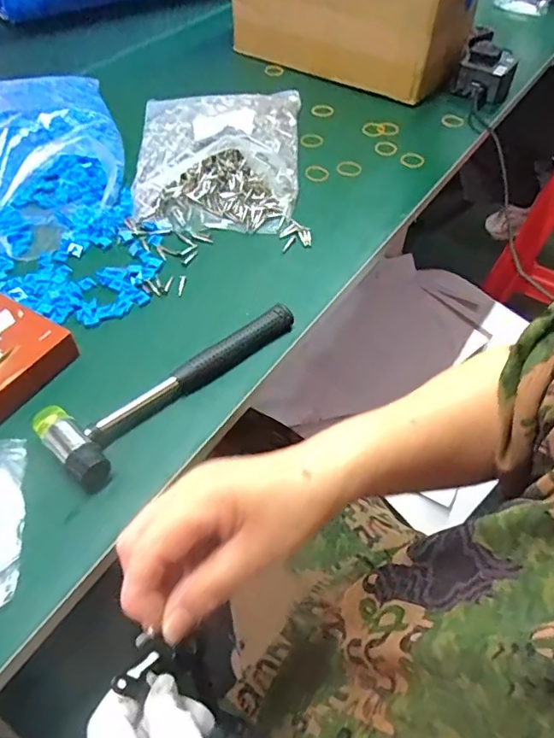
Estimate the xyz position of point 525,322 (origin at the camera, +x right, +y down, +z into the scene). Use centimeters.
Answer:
(54.5, -10.2, 116.8)

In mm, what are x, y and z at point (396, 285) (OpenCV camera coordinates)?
(263, -184, 1174)

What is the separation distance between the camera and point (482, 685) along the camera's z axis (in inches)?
8.40

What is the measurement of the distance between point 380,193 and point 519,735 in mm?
606

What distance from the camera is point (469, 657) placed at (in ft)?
0.72

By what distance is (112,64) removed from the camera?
1074 mm

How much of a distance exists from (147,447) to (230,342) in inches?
4.77

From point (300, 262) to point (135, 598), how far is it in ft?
1.32

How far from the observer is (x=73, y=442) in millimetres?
409

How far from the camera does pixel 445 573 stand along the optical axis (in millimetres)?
280

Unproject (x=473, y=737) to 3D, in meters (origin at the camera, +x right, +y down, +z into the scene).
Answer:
(0.080, 0.150, 0.216)

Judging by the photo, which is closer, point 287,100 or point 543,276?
point 287,100

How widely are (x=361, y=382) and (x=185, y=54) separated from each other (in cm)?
70.9

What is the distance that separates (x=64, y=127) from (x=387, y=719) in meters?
0.73

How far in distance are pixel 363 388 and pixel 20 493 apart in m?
0.71

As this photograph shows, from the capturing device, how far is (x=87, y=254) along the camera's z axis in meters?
0.58

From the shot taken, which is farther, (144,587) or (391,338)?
(391,338)

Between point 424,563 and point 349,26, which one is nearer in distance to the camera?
point 424,563

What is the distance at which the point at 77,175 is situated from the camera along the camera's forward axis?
2.189ft

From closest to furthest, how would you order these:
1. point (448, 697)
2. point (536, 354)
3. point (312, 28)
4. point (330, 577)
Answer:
1. point (448, 697)
2. point (536, 354)
3. point (330, 577)
4. point (312, 28)

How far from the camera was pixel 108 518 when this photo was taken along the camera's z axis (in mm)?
401

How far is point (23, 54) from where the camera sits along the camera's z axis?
1064 mm

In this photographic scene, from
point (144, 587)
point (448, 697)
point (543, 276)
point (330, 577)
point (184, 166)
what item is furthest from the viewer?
point (543, 276)
